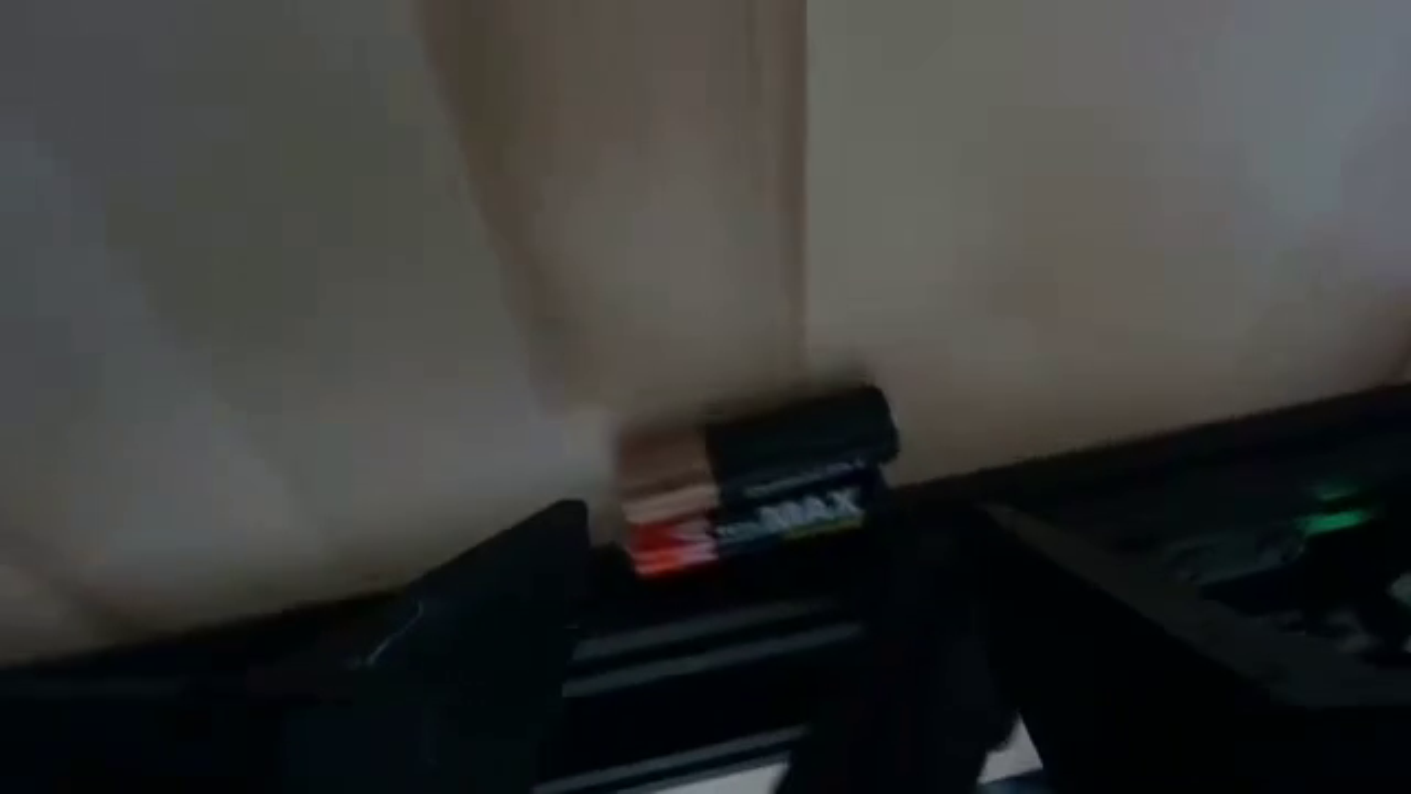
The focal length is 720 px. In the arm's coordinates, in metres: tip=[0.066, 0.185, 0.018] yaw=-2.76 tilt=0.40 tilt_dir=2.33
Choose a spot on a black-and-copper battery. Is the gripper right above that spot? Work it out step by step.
Black-and-copper battery: at (759, 479)
Spot straight below the gripper: (753, 432)
Gap right in the picture ≈ 0.000 m
Gap up in the picture ≈ -0.008 m
Picture right, in the arm's axes = (cos(yaw), sin(yaw)) = (cos(-2.76), sin(-2.76)) = (-0.928, -0.372)
Picture up, in the arm's axes = (-sin(yaw), cos(yaw)) = (0.372, -0.928)
Move = gap right * picture right + gap up * picture up = 0.000 * (-0.928, -0.372) + (-0.008) * (0.372, -0.928) = (-0.003, 0.007) m
Goal = tip + move = (0.066, 0.185) + (-0.003, 0.007) = (0.063, 0.192) m
Distance to move = sqrt((-0.003)^2 + 0.007^2) = 0.008 m
Lined up (within 0.02 m)? 0.008 < 0.02, so yes
